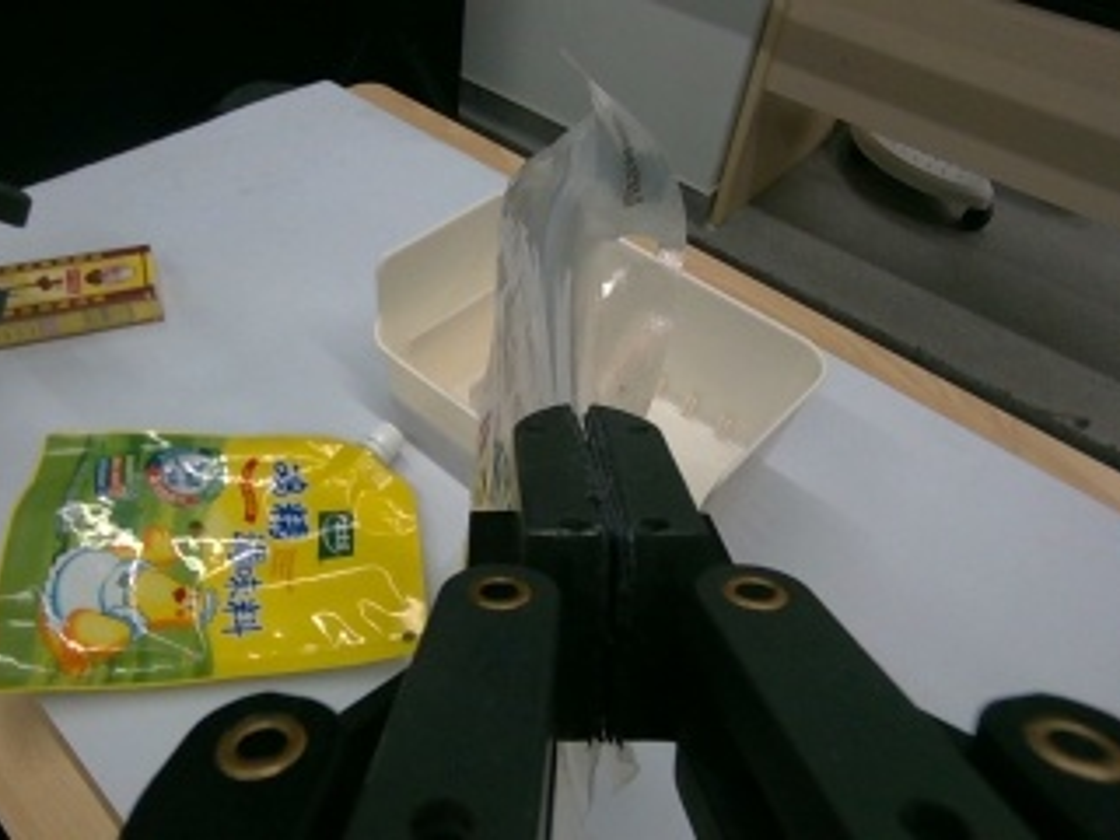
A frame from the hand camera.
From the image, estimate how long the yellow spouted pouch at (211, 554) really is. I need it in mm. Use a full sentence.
At its longest, the yellow spouted pouch at (211, 554) measures roughly 200 mm.
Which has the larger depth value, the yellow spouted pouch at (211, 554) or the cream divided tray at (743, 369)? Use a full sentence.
In terms of distance to the camera, between the yellow spouted pouch at (211, 554) and the cream divided tray at (743, 369) the larger belongs to the cream divided tray.
